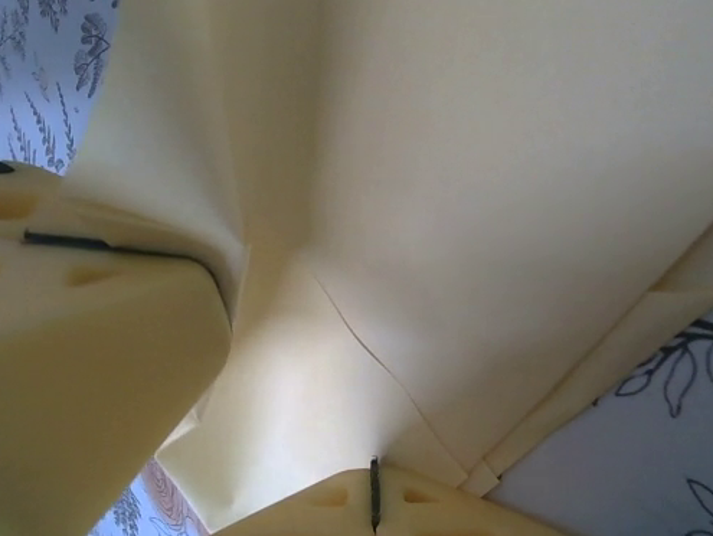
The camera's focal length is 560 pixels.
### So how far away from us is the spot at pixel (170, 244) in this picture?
7.3 cm

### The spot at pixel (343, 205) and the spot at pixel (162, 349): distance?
3.1 cm

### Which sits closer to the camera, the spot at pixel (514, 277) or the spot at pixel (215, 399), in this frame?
The spot at pixel (514, 277)

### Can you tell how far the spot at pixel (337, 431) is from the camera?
9.3 cm

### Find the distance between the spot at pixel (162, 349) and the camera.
6.8 cm

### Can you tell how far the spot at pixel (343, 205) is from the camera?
8.0 cm

